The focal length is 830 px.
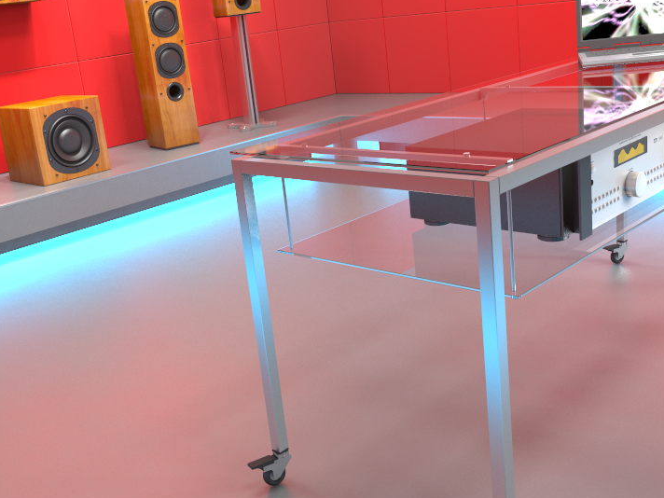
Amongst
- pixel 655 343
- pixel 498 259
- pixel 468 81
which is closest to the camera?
pixel 498 259

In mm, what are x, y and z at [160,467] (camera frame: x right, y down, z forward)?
(-373, 477, 1798)

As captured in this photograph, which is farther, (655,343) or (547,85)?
(655,343)

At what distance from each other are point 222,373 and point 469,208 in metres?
0.96

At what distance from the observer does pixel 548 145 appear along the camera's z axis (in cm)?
125

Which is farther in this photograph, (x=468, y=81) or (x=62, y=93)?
(x=468, y=81)

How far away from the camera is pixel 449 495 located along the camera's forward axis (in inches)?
63.1

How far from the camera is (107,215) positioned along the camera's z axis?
4032 millimetres

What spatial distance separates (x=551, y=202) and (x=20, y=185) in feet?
10.0

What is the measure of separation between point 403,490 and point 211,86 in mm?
3890

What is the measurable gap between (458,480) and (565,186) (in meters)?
0.62

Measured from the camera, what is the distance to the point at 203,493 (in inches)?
66.4

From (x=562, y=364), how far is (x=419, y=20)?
3623 millimetres

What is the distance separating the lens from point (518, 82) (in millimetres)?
1975

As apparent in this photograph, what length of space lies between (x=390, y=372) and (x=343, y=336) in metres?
0.29

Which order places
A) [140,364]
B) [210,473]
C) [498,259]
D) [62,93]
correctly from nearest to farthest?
[498,259], [210,473], [140,364], [62,93]

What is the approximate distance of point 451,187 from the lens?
1179 mm

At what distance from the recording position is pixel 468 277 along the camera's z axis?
1348mm

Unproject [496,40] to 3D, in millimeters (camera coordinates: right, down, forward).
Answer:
(974, -1236, 4927)

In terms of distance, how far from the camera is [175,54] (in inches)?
168

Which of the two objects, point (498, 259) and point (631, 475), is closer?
point (498, 259)

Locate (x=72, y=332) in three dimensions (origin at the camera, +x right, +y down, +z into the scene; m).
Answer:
(-0.84, 0.27, 2.63)

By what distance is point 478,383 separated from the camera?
6.65 feet
